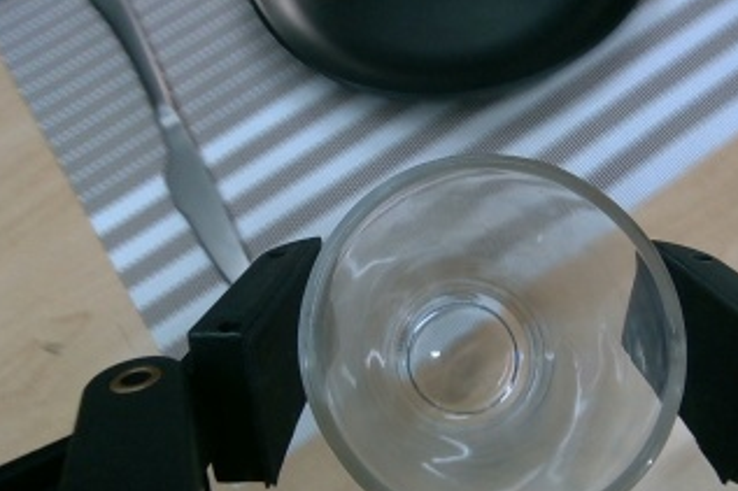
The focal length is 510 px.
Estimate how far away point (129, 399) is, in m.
0.065
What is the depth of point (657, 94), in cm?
24.8
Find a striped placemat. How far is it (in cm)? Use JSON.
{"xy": [720, 43], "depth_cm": 25.3}
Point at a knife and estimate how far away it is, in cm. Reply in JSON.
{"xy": [196, 198], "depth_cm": 24.5}
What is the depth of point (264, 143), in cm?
25.2
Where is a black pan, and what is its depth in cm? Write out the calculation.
Location: (399, 36)
Endpoints: (275, 37), (604, 37)
Span in pixels = 604 - 275 = 329 px
True span ~ 15.4 cm
Distance from the camera = focal length * true span / span in pixels = 510 * 15.4 / 329 = 23.9 cm
